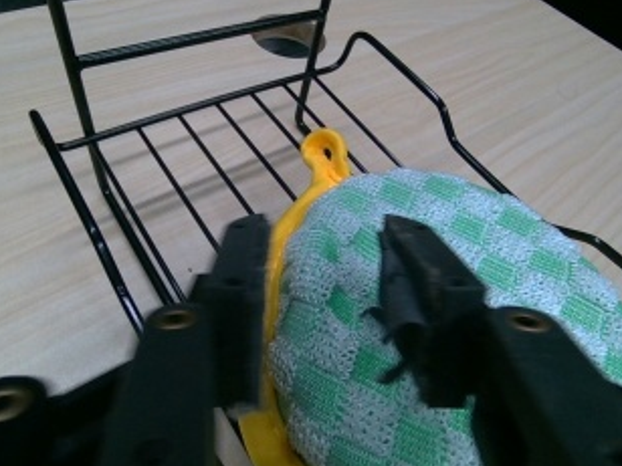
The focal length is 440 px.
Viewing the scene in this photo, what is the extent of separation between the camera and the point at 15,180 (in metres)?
0.183

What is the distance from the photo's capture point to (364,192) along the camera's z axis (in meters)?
0.123

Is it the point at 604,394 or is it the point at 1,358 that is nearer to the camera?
the point at 604,394

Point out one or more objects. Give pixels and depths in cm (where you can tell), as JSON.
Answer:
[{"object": "flat yellow silicone holder", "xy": [322, 174]}, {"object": "round green-and-white checked knitted cloth", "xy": [513, 245], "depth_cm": 11.7}, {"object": "low black wire rack", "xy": [152, 148]}]

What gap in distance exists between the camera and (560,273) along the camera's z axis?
12.4 centimetres

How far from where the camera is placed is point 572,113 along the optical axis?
0.298 meters

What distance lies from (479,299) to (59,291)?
0.497 feet

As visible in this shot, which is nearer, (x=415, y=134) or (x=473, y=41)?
(x=415, y=134)

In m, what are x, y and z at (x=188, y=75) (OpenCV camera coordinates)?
(-0.070, -0.090, 0.246)

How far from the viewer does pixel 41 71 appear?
223mm

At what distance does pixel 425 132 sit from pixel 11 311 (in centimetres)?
22.1

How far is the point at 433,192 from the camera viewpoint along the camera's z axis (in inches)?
5.00

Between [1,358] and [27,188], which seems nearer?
[1,358]

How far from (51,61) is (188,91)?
0.075 meters

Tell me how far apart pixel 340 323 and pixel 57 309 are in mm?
119

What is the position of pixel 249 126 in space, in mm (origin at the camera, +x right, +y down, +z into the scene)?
(-33, -57, 231)

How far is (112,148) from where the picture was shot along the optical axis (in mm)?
203

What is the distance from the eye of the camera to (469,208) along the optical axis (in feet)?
0.407
